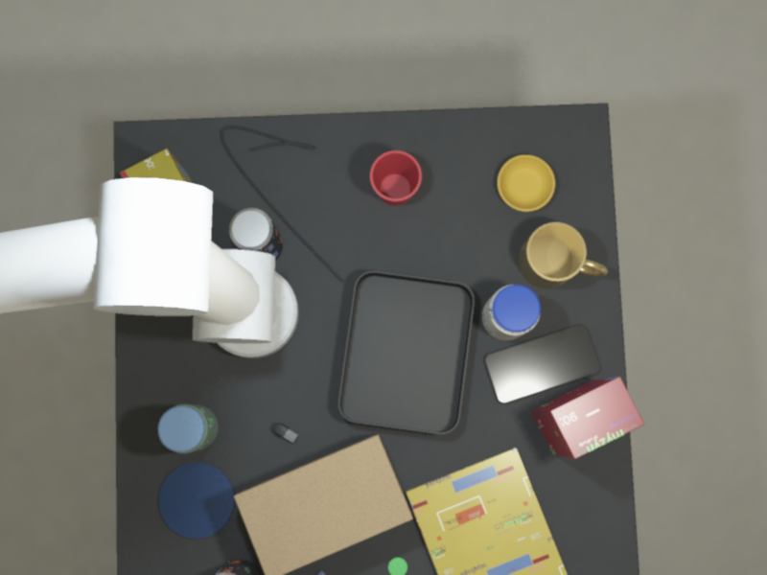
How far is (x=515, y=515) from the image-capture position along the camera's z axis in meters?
1.333

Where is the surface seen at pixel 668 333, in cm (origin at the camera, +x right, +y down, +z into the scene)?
(62.6, 10.0, 227.1)

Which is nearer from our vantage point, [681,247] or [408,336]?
[408,336]

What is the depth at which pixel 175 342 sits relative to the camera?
54.15 inches

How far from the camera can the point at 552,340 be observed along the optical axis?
136.7 cm

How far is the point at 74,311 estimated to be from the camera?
2.277 m

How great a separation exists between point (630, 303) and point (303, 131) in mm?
1115

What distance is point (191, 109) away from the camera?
2.332 metres

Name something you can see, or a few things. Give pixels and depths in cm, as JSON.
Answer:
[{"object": "phone", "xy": [542, 363], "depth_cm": 136.3}, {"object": "cup", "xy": [395, 177], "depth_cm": 139.8}]

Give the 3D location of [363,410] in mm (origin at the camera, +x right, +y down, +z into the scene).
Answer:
(-26, 162, 1361)

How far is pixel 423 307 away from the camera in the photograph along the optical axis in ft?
4.520

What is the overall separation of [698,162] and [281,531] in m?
1.466

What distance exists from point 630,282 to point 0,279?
166.1 cm

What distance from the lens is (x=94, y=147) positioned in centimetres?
232.2

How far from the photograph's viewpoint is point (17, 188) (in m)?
2.310

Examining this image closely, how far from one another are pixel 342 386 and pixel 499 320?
23.2cm

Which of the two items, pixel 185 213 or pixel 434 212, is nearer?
pixel 185 213

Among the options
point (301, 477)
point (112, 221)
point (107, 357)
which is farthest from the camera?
point (107, 357)
